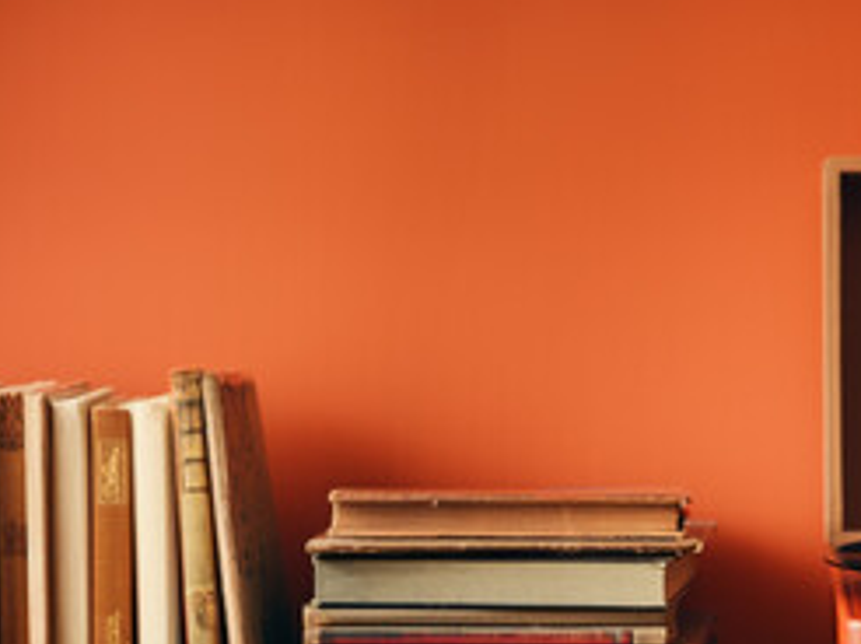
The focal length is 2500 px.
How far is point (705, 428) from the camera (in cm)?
157.1
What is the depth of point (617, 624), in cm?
137.8
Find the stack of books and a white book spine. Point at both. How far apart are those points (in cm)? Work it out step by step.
Stack of books: pixel (502, 607), depth ≈ 138.1 cm
White book spine: pixel (71, 551), depth ≈ 140.7 cm
Gap across the image ≈ 24.7 cm
Depth gap = 140.7 − 138.1 = 2.6 cm
Total distance = √(gap across the image² + depth gap²) = √(24.7² + 2.6²) = 24.8 cm
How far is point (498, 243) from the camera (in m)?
1.573
